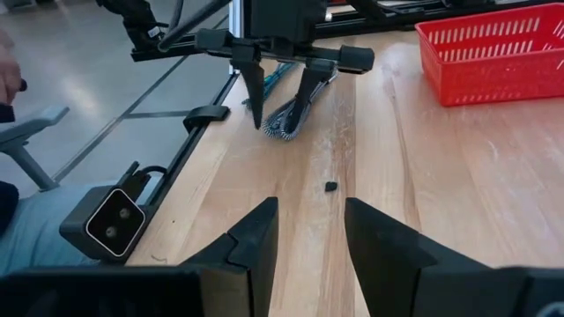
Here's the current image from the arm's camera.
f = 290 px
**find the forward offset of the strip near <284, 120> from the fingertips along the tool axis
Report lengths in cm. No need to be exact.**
Approximately 22 centimeters.

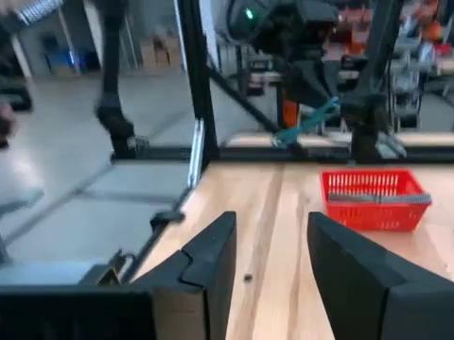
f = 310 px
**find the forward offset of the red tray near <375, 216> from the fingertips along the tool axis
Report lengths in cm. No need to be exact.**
Approximately 31 centimeters.

